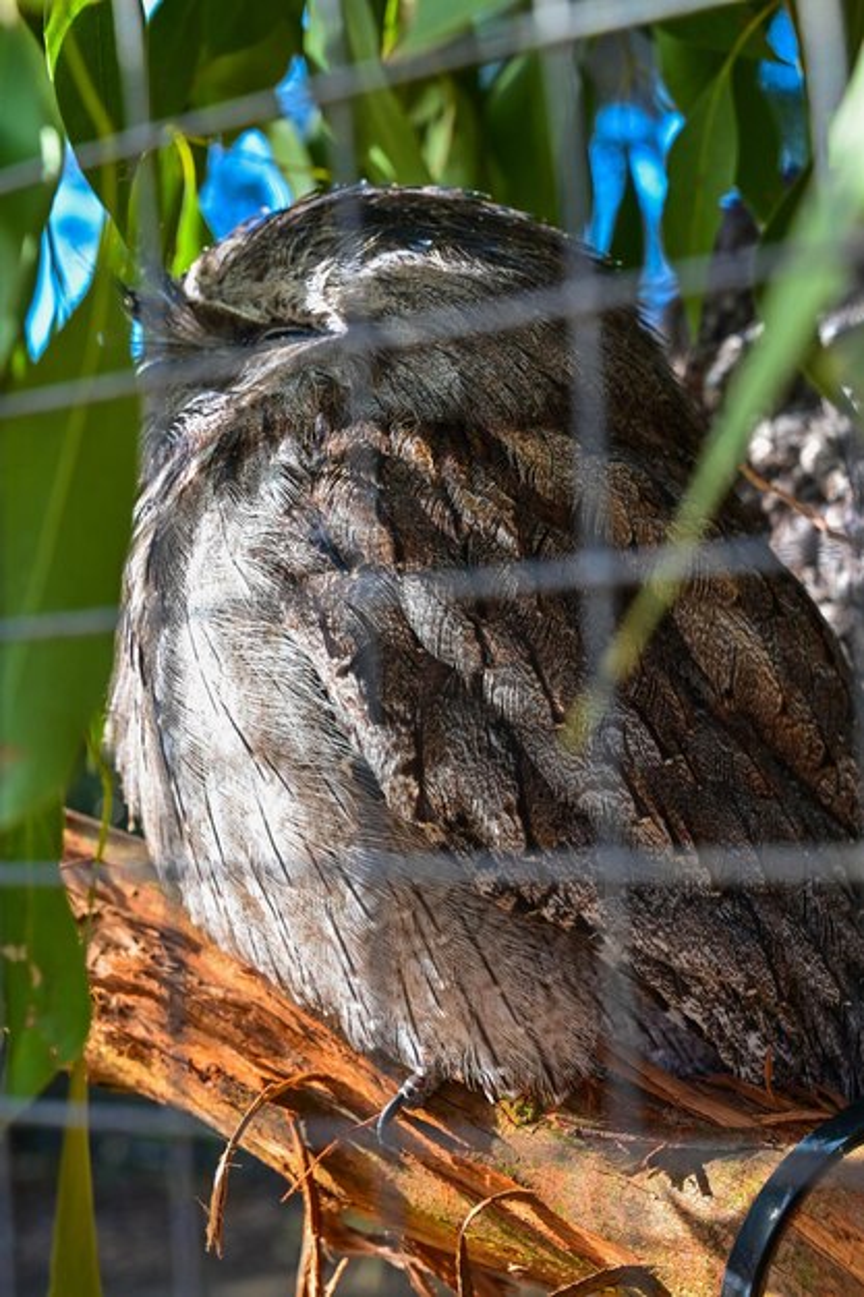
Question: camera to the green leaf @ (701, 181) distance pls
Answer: 627 mm.

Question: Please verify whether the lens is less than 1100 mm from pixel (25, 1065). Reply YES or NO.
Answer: YES.

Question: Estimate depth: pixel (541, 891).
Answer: 556 mm.

